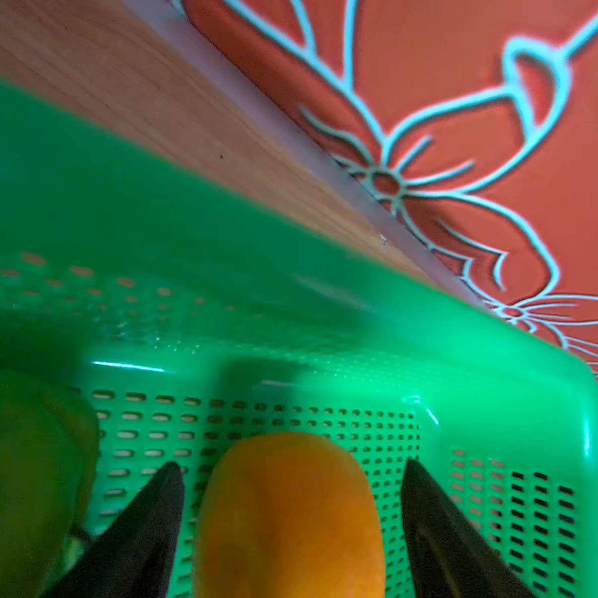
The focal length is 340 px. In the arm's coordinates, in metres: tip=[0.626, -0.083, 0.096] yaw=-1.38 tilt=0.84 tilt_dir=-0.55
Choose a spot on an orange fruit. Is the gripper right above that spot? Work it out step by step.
Orange fruit: pixel (290, 526)
Spot straight below the gripper: (195, 428)
Error right in the image ≈ 0.007 m
Error up in the image ≈ -0.016 m
Image right, in the arm's axes = (cos(yaw), sin(yaw)) = (cos(-1.38), sin(-1.38)) = (0.190, -0.982)
Image up, in the arm's axes = (-sin(yaw), cos(yaw)) = (0.982, 0.190)
Move = error right × image right + error up × image up = 0.007 × (0.190, -0.982) + (-0.016) × (0.982, 0.190) = (-0.014, -0.010) m
Goal = tip + move = (0.626, -0.083) + (-0.014, -0.010) = (0.612, -0.093) m
Length of the move = √((-0.014)² + (-0.010)²) = 0.017 m
Lined up (within 0.02 m)? 0.017 < 0.02, so yes
